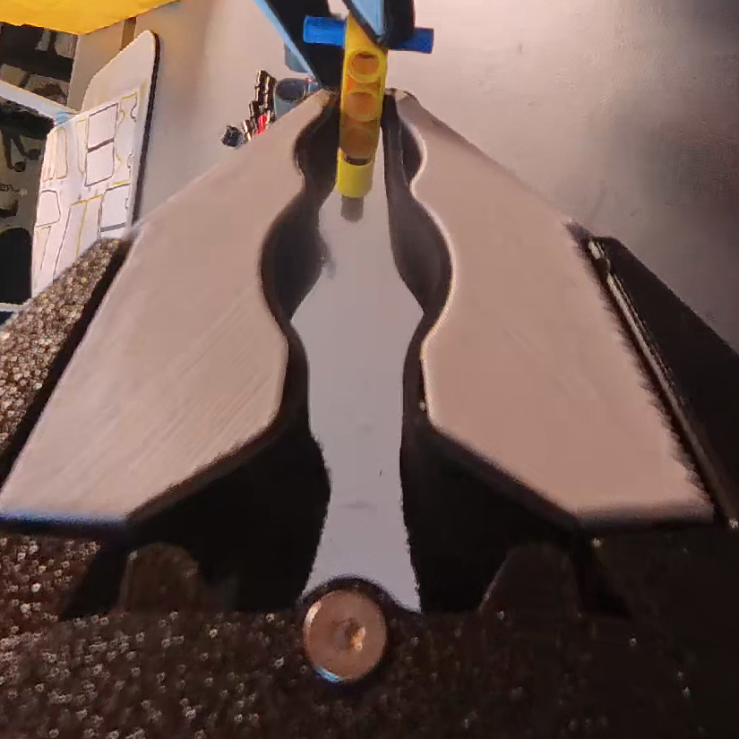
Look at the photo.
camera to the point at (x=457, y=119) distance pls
0.204 m
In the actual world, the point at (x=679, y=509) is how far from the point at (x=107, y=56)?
0.567 m
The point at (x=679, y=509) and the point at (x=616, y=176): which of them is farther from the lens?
The point at (x=616, y=176)
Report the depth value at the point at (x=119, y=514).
0.069 m
